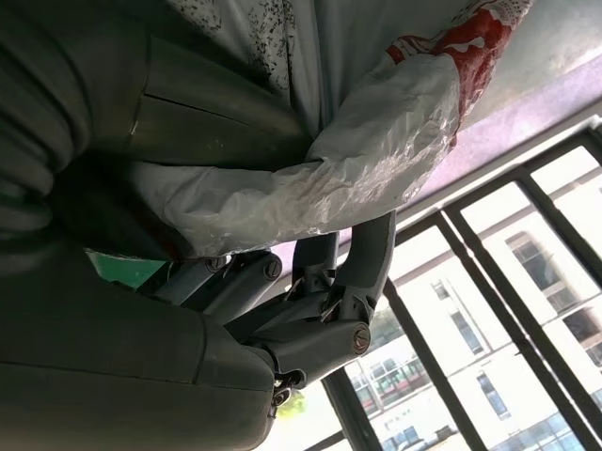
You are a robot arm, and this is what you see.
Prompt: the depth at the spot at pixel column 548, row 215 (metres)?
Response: Roughly 2.853 m.

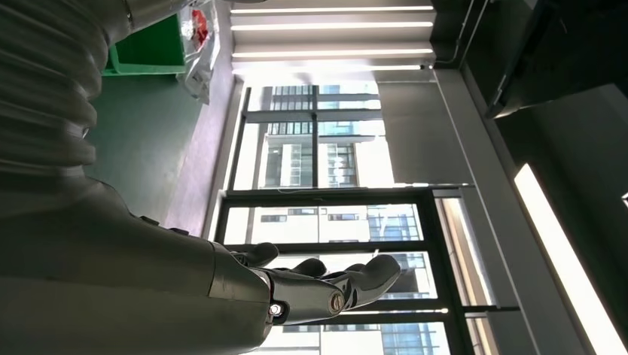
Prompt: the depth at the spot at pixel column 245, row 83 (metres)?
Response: Roughly 4.695 m.

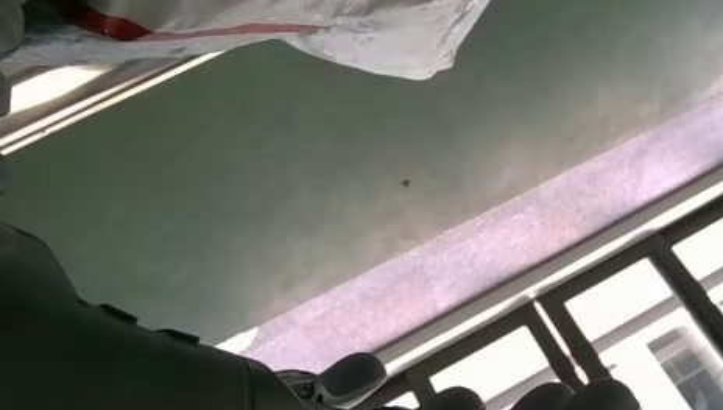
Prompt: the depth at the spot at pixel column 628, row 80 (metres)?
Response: Roughly 0.667 m.

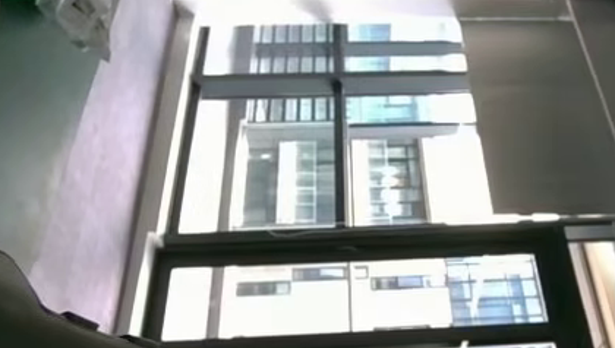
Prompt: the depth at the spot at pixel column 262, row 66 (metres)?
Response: Roughly 5.044 m.

